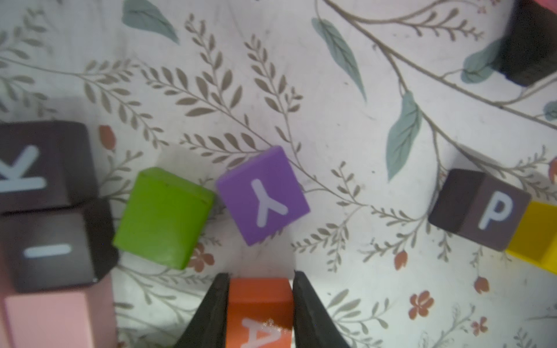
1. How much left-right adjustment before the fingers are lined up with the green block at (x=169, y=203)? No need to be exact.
For the green block at (x=169, y=203): 4 cm left.
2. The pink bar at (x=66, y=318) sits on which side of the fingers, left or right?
Should be left.
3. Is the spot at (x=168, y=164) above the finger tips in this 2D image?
Yes.
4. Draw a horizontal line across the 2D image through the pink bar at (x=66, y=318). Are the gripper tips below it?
No.
